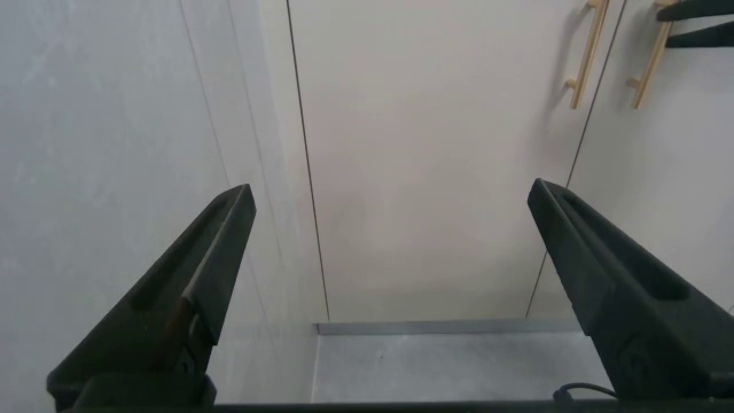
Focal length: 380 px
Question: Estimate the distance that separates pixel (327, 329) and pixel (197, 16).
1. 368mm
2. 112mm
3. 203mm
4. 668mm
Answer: 4

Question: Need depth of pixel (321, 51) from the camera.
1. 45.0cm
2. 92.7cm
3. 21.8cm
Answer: 1

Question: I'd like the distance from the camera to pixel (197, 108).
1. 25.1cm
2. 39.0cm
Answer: 1

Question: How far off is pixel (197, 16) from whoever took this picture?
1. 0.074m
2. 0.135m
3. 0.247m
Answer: 3

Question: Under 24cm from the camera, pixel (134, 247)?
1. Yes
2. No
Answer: 1

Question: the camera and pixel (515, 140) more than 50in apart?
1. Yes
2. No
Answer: 2

